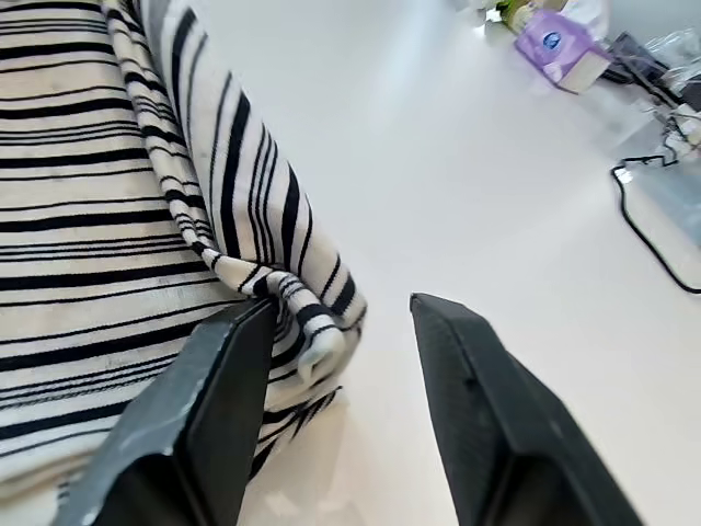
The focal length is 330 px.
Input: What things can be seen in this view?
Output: Striped cloth, gripper fingers, purple packet, assorted small items, white surface
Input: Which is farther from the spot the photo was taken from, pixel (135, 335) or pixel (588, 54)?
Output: Pixel (588, 54).
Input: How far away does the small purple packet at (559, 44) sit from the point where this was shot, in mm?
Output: 553 mm.
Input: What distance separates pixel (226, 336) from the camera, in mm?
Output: 70 mm.
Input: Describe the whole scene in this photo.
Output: A cream cloth with black stripes lies bunched up on a white surface, beside two dark gripper fingers. A purple packet and a cluster of other small items sit near the top right corner. A clear, bluish item with a black cord or edge is at the right.
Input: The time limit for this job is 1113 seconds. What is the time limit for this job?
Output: 1113 seconds
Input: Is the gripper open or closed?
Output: The gripper is open, with a wide gap between its fingers.
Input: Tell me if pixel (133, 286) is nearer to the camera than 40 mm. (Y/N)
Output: N.
